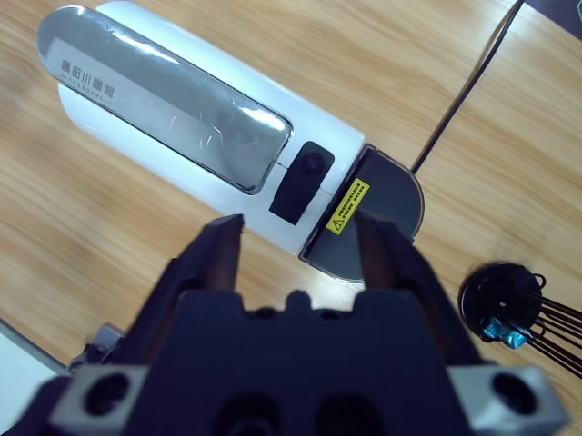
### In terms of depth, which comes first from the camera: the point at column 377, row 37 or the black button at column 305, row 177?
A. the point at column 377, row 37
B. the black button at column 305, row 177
B. the black button at column 305, row 177

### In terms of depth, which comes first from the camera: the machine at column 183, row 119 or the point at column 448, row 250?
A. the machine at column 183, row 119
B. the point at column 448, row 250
A. the machine at column 183, row 119

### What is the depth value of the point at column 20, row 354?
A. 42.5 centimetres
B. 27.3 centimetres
A. 42.5 centimetres

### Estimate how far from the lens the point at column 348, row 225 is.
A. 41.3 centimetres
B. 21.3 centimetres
B. 21.3 centimetres

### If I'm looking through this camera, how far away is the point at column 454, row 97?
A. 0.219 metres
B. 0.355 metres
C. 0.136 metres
B. 0.355 metres

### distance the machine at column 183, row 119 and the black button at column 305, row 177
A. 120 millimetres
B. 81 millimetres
B. 81 millimetres

